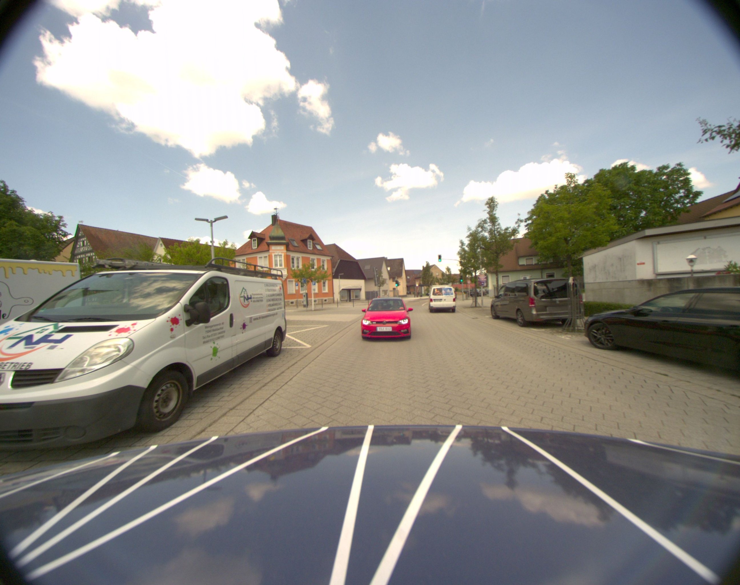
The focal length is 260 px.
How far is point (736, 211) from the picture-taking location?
20678 millimetres

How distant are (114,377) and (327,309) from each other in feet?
80.4

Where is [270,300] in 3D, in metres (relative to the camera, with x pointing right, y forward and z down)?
(-2.38, 6.11, 0.13)

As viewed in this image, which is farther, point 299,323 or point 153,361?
point 299,323

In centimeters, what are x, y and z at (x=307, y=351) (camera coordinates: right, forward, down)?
(-187, 758, 163)

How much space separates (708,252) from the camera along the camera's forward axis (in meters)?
9.27

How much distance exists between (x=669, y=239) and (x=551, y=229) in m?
5.60

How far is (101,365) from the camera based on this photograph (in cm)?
262

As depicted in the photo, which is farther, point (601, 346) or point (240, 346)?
point (601, 346)

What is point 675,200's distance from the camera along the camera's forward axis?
27.3 m

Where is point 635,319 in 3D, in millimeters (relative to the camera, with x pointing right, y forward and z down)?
(5318, 5236, 485)

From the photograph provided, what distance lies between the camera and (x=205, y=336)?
3.62 m

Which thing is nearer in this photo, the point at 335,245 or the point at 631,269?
the point at 631,269

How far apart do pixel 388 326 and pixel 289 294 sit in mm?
28789

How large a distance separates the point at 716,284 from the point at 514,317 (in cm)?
552

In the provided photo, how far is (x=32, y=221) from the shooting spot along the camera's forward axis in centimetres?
2348

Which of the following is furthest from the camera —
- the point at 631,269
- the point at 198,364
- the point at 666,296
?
the point at 631,269

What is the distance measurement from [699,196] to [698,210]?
8.69 metres

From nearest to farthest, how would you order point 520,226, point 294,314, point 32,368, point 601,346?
point 32,368, point 601,346, point 520,226, point 294,314

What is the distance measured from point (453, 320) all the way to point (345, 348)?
8.79 metres

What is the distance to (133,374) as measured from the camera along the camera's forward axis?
2.64m

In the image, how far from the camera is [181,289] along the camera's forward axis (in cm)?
433

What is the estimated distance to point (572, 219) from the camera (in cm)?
783
